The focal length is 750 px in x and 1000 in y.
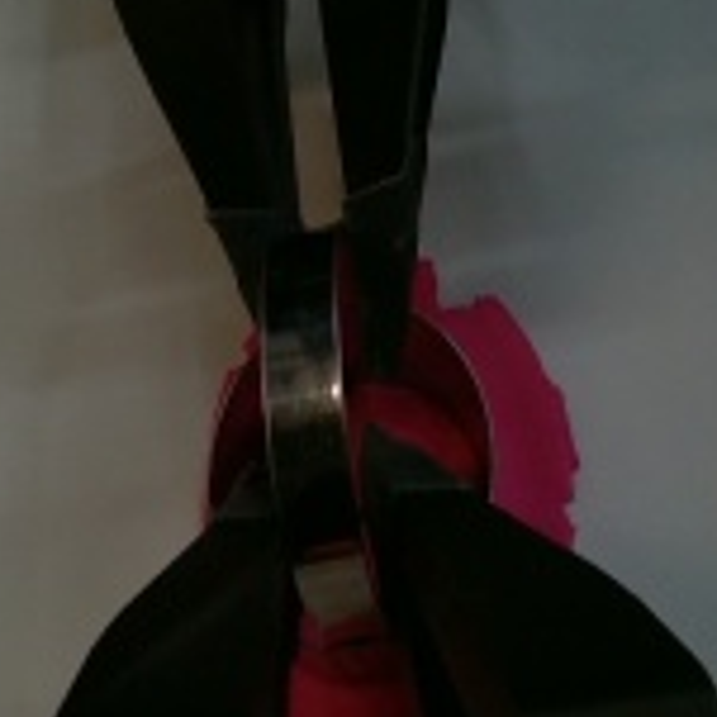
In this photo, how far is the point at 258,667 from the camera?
0.08 meters

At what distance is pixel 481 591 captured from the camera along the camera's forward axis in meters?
0.09

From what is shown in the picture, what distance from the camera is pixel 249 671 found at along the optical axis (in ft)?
0.26

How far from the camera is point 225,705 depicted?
74 mm
